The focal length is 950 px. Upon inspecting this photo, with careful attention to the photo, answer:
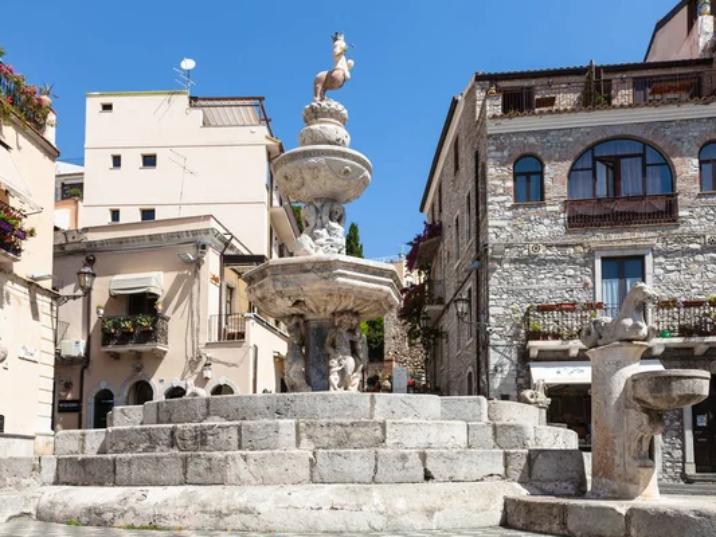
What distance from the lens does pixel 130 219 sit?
35403mm

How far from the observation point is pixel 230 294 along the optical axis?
3212cm

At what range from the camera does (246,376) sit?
96.1 ft

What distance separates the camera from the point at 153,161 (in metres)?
35.6

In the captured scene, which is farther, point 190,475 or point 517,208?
point 517,208

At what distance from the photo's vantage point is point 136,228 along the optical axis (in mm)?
30741

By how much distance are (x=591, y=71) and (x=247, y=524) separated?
22776 mm

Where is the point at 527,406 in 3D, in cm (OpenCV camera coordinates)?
(196, 160, 1098)

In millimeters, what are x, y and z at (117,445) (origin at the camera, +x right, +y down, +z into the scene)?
(-2564, 1883, 10058)

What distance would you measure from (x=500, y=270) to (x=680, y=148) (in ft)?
19.8

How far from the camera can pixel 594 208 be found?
87.3 ft

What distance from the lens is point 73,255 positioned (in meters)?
31.1

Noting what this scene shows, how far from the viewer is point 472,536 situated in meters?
7.94

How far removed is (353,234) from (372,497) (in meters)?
51.3

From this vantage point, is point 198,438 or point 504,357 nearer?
point 198,438

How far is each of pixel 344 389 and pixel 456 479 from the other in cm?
241

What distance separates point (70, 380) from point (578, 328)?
16.0 m

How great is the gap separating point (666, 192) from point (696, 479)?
7949 millimetres

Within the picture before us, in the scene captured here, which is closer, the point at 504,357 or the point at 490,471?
the point at 490,471

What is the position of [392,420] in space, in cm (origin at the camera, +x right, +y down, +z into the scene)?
(34, 149, 925)

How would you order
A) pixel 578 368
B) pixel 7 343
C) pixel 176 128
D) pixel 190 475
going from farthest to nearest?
pixel 176 128, pixel 578 368, pixel 7 343, pixel 190 475

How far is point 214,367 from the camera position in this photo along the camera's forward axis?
96.8 ft

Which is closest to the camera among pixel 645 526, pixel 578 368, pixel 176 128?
pixel 645 526
